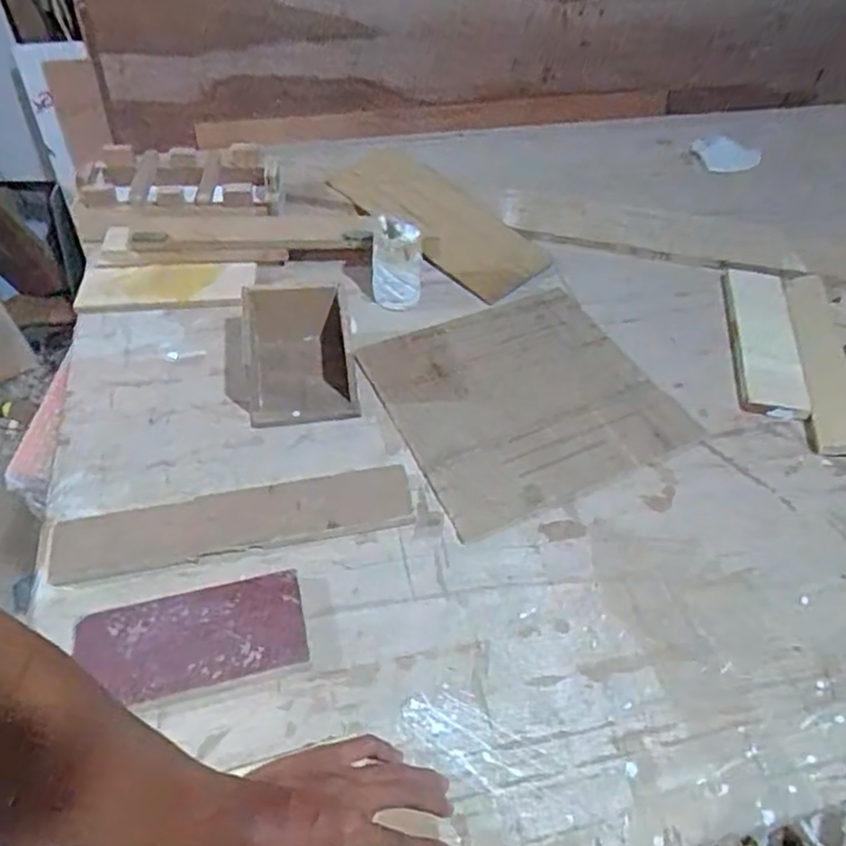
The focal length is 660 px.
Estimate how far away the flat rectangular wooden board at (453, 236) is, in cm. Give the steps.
Edge pixels: (355, 161), (525, 283)
True span ≈ 32.2 cm
Span in the image = √((525 − 355)² + (283 − 161)²) = 209 px
Depth = focal length × true span ÷ span in the image = 660 × 32.2 ÷ 209 = 101.7 cm
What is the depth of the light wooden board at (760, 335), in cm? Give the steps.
Edge pixels: (754, 271), (777, 415)
True span ≈ 18.9 cm
Span in the image = √((777 − 754)² + (415 − 271)²) = 146 px
Depth = focal length × true span ÷ span in the image = 660 × 18.9 ÷ 146 = 85.4 cm
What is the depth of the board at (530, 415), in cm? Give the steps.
Edge pixels: (357, 352), (701, 435)
True span ≈ 42.0 cm
Span in the image = √((701 − 357)² + (435 − 352)²) = 354 px
Depth = focal length × true span ÷ span in the image = 660 × 42.0 ÷ 354 = 78.3 cm
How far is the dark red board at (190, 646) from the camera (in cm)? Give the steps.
Edge pixels: (74, 658), (302, 607)
True span ≈ 20.6 cm
Span in the image = √((302 − 74)² + (658 − 607)²) = 234 px
Depth = focal length × true span ÷ span in the image = 660 × 20.6 ÷ 234 = 58.1 cm
